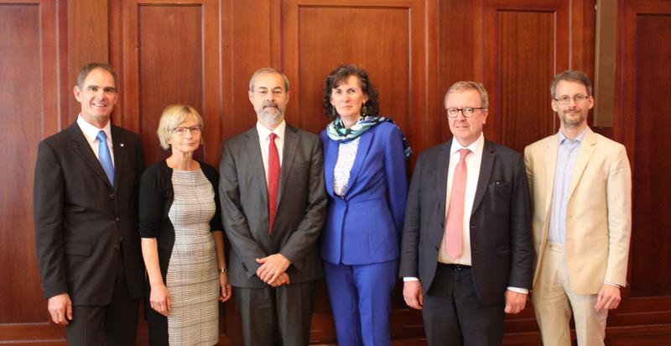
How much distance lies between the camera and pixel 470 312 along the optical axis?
2.38 metres

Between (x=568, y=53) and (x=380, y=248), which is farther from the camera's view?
(x=568, y=53)

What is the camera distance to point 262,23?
3043 millimetres

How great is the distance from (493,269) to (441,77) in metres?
1.35

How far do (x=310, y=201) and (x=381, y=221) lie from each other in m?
0.38

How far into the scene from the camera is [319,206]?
2.62 m

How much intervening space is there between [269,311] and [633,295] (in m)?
2.48

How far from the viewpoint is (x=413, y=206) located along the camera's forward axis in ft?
8.29

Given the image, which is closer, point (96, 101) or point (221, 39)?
point (96, 101)

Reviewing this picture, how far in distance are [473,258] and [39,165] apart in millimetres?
2120

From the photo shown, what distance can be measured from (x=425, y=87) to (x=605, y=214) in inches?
50.6

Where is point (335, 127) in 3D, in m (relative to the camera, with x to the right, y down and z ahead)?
(0.00, -0.25, 2.76)

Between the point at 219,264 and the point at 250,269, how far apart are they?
309 millimetres

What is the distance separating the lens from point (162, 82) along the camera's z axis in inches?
120

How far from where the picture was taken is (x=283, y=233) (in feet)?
8.50

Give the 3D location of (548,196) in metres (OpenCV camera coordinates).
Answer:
(1.06, 0.12, 2.50)

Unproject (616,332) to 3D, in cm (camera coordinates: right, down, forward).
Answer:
(188, 106, 334)

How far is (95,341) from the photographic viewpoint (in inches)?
94.7

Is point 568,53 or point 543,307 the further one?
point 568,53

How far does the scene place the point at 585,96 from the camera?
8.29 ft

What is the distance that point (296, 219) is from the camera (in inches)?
103
